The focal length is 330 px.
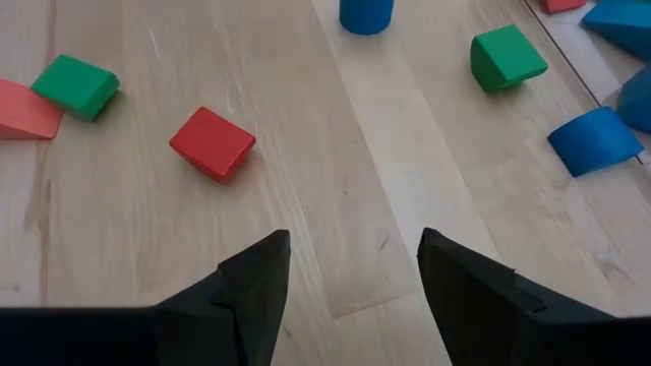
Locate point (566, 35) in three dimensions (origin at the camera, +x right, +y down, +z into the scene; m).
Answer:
(0.168, -0.106, 0.232)

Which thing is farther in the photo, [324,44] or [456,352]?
[324,44]

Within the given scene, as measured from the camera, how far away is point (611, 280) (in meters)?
0.168

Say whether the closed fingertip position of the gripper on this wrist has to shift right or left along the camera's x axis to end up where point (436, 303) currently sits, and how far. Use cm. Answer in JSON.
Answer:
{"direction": "right", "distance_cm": 2.0}

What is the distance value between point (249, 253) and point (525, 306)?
6.1 centimetres

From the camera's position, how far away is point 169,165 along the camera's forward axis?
7.81 inches

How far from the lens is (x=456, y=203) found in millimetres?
186

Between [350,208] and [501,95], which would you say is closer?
[350,208]

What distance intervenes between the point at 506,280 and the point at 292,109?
168 mm

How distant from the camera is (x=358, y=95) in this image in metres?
0.216

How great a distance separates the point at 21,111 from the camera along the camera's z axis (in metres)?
0.196

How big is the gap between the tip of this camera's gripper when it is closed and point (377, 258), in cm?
7.1

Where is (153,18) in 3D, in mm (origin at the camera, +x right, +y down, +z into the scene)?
(-130, -124, 245)

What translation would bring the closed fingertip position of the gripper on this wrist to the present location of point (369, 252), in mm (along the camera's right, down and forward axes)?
(12, 17, 67)

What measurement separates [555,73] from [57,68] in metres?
0.318

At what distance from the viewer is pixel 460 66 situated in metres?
0.223

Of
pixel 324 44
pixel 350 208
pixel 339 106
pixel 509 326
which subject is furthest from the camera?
pixel 324 44

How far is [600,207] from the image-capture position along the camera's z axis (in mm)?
183

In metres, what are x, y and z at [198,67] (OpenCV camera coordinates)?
(-0.089, -0.081, 0.226)

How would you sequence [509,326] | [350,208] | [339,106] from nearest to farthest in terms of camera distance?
1. [509,326]
2. [350,208]
3. [339,106]

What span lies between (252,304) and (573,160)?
20.3 cm

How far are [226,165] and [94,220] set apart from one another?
8.5 cm

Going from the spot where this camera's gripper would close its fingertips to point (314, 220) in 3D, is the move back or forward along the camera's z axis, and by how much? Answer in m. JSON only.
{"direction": "forward", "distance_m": 0.075}

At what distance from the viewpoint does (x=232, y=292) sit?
6.4 centimetres

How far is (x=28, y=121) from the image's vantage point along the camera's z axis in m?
0.198

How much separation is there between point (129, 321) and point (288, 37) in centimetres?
23.4

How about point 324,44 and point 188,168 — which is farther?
point 324,44
